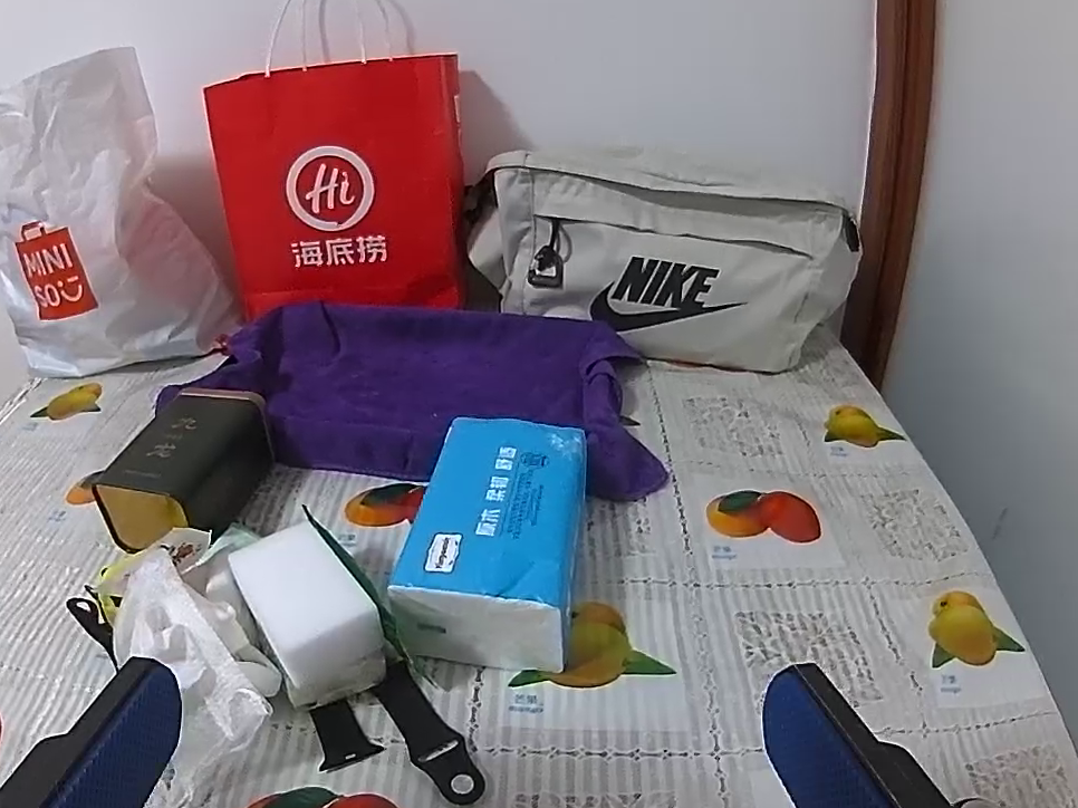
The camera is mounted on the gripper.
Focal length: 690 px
Hooking the red paper bag at [337, 159] and towing it rightward across the picture would take it which way, toward the centre or away from the centre? -> Toward the centre.
Mirror this picture across its vertical midline: is the red paper bag at [337, 159] now right or left of centre? -> Right.
If the blue tissue box at [480, 583] were used as a stand-in for the size of the white plastic bag at [108, 280], would that overestimate or underestimate the size of the white plastic bag at [108, 280]? -> Underestimate.
